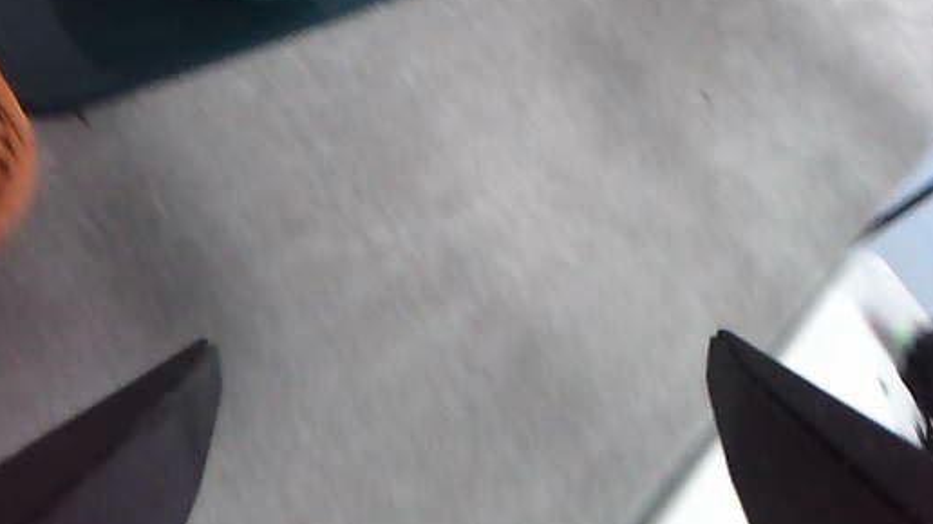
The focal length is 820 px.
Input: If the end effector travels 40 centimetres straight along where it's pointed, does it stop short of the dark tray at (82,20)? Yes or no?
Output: No.
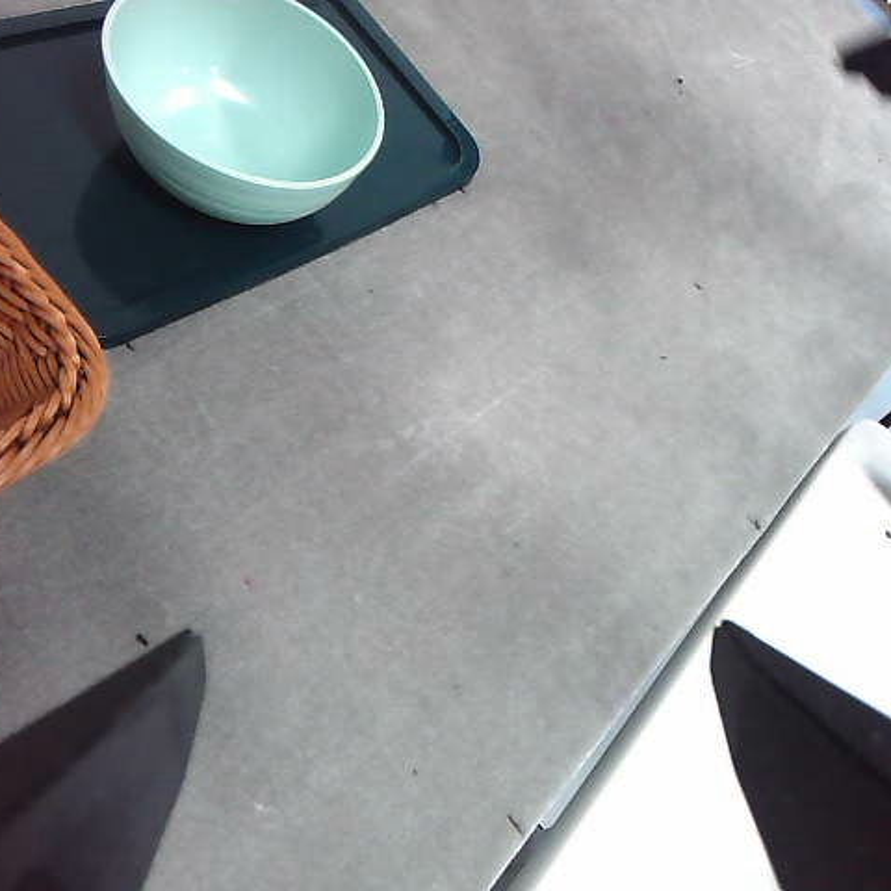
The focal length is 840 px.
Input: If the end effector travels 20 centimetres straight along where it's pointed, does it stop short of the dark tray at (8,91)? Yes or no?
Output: Yes.
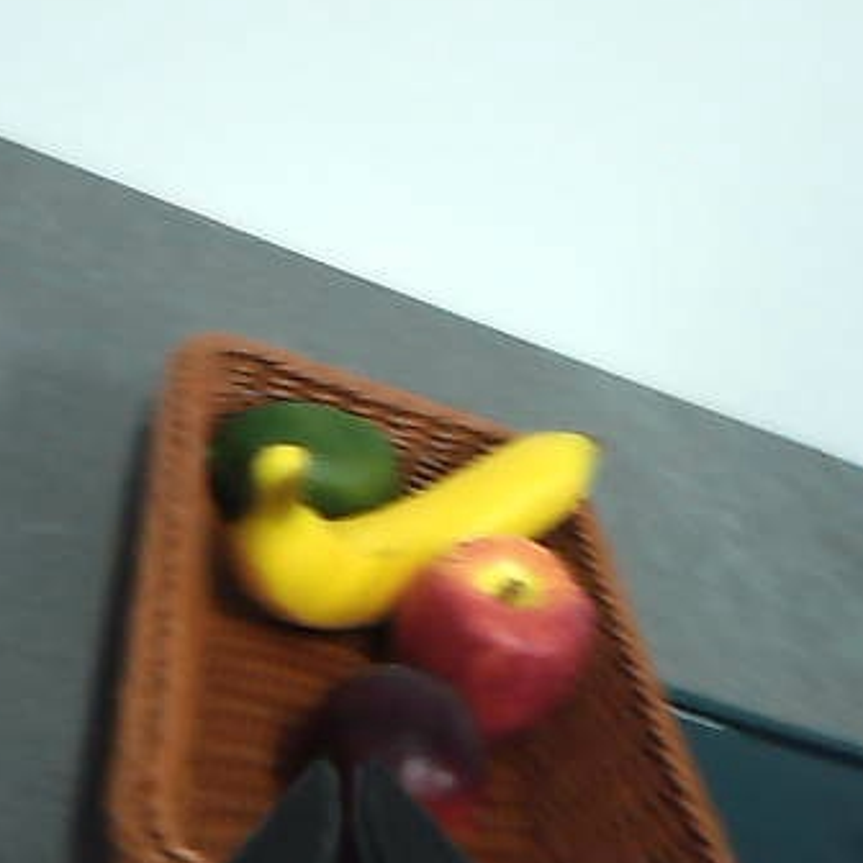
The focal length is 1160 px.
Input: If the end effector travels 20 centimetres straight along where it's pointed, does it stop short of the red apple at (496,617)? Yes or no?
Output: Yes.
